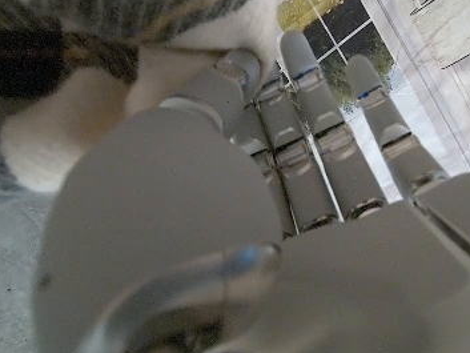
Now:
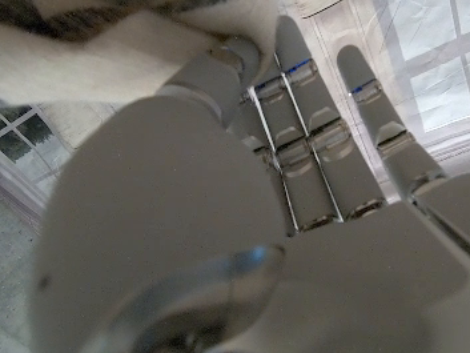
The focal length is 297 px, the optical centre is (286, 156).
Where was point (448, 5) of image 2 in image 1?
out of view
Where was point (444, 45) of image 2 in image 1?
out of view
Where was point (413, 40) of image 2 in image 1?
out of view
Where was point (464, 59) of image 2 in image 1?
out of view
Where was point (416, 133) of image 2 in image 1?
out of view
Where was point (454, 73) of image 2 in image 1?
out of view
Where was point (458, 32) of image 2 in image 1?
out of view
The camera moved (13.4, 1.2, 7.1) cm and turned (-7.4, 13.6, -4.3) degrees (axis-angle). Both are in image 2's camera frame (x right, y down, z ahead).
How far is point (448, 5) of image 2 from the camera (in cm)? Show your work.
In image 1: out of view, so can't triangulate
Depth by eye ≈ 46.7 cm
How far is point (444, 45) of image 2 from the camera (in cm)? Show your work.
In image 1: out of view, so can't triangulate
Depth by eye ≈ 49.5 cm
